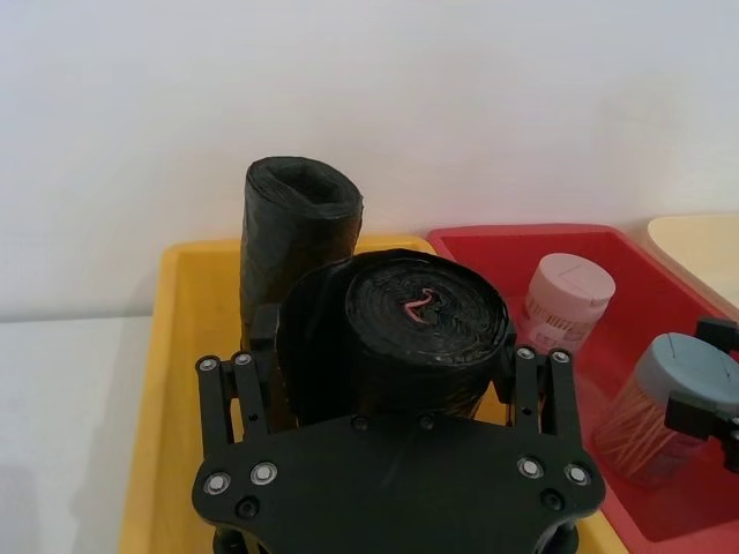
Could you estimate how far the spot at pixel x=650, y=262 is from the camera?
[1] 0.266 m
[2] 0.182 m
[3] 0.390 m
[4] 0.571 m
[3] 0.390 m
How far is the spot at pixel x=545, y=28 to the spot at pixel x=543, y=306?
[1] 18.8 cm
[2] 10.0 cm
[1] 18.8 cm
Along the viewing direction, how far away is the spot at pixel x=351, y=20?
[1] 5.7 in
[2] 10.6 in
[2] 10.6 in
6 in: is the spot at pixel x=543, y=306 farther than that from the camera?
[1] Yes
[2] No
[1] Yes
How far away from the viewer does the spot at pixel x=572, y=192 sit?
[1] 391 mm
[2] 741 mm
[1] 391 mm
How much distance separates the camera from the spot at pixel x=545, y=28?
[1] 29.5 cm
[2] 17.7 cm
[1] 29.5 cm
